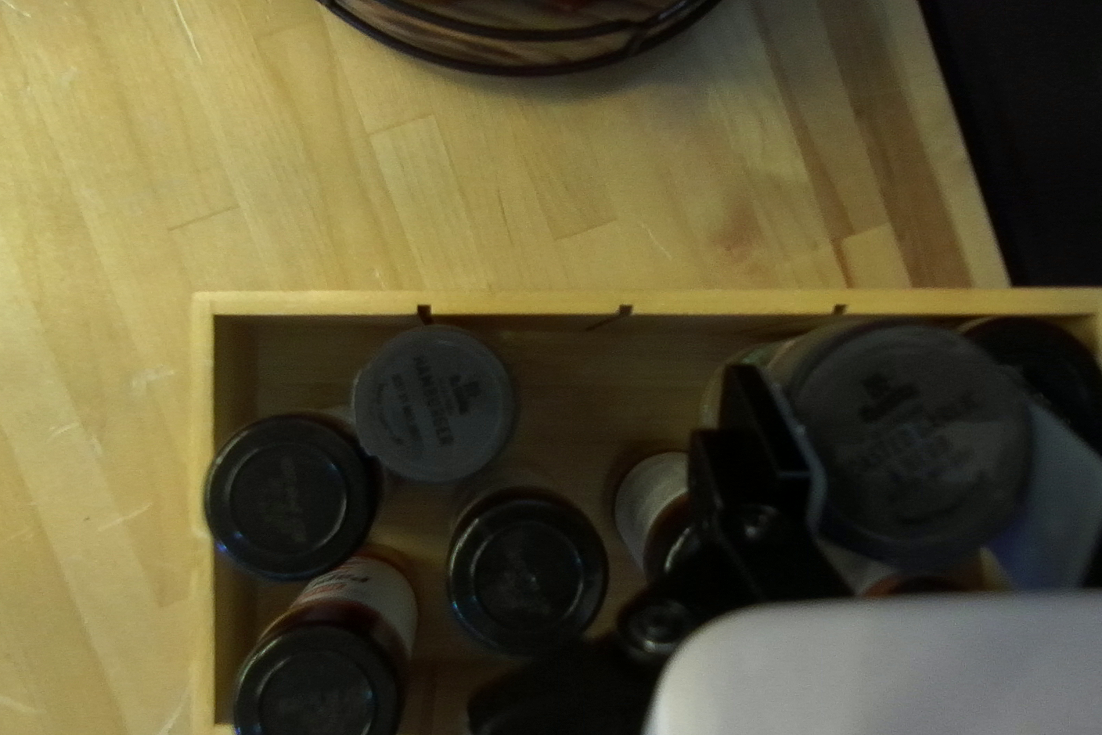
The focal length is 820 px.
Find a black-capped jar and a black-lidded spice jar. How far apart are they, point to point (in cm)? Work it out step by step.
Black-capped jar: pixel (297, 480), depth ≈ 20.9 cm
Black-lidded spice jar: pixel (322, 676), depth ≈ 21.2 cm
Gap in the image plane ≈ 5.1 cm
Depth gap = 21.2 - 20.9 = 0.3 cm
Distance = √(gap in the image plane² + depth gap²) = √(5.1² + 0.3²) = 5.1 cm
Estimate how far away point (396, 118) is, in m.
0.327
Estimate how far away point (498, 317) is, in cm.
26.0
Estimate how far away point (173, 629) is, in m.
0.322
